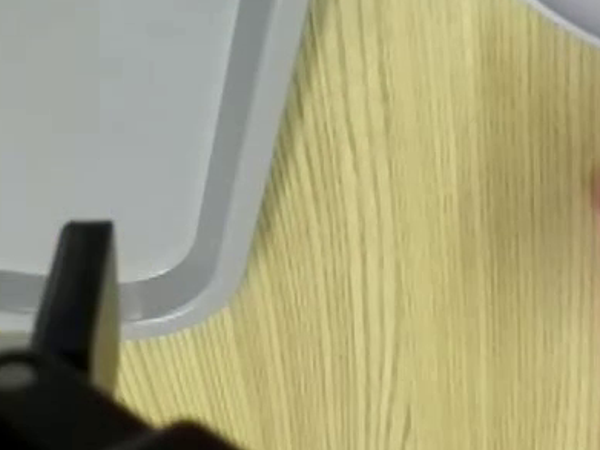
how far between the surface at (289, 82) and the surface at (292, 329)
Use centimetres. Roughly is fine. Say it as you would aloud. -> sixteen centimetres
Which lies at a shorter distance from the camera: the surface at (161, 36) or the surface at (292, 329)? -> the surface at (161, 36)
Is distance camera to the surface at (295, 123) smaller than 60 centimetres? -> yes
Is the surface at (583, 315) at a shallower depth than the surface at (42, 185)? -> no
